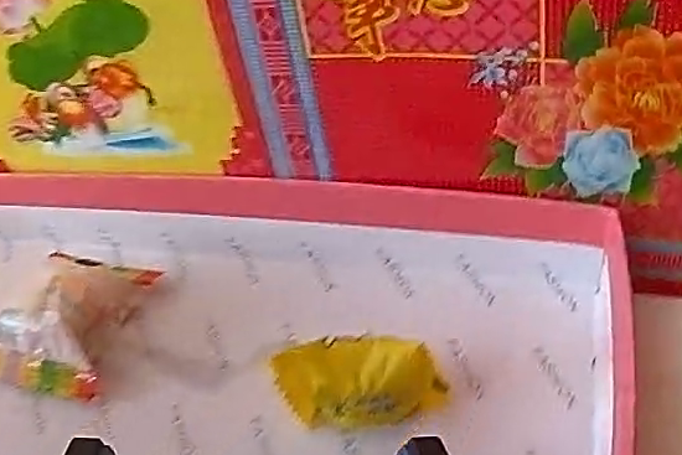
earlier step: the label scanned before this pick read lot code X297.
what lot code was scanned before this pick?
the lot code was X297.
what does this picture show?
a shallow pink-rimmed box with a couple of wrapped items in it, sitting by a bright red surface with floral patterns.
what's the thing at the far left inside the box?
it's a partly clear wrapper with red, green and orange bits on it.
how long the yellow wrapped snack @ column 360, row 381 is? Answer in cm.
4.4 centimetres
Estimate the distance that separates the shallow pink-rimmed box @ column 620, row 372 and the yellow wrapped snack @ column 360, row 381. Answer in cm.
6.7 centimetres
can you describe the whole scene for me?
an open box with a pink rim and a white printed lining holds a yellow wrapped packet and a partly clear, colorful one. behind it is a red patterned surface with big flowers and a yellow panel. two dark gripper tips poke in at the bottom edge.
